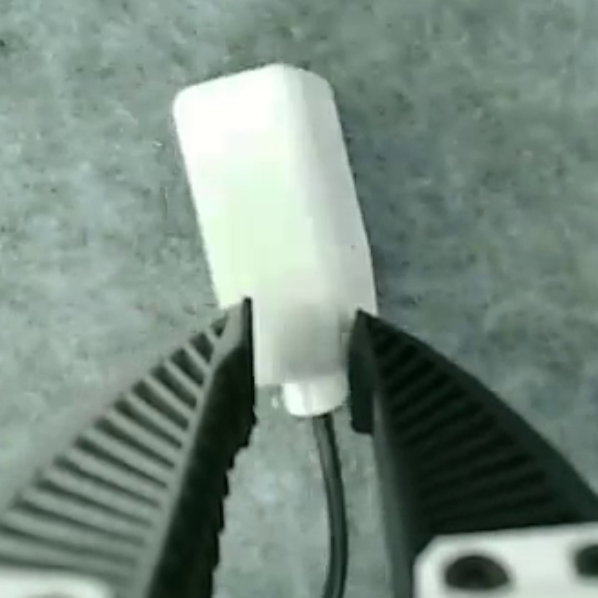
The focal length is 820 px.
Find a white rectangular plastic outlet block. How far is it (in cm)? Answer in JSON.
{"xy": [262, 146], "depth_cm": 13.3}
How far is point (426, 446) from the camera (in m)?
0.097
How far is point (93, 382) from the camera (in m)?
0.154
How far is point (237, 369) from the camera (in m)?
0.113
